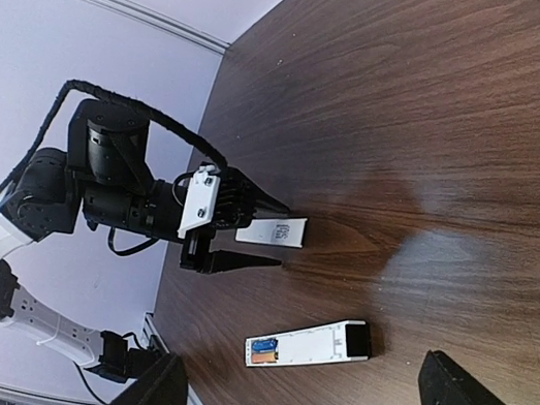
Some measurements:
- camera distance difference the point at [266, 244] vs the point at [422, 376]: 0.31 m
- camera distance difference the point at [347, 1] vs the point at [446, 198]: 0.18 m
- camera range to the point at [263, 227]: 0.42 m
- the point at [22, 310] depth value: 0.42 m
